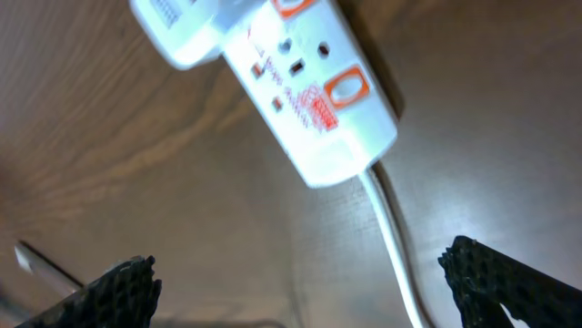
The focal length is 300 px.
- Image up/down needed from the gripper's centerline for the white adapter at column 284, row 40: up
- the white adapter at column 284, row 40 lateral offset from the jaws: left 3 millimeters
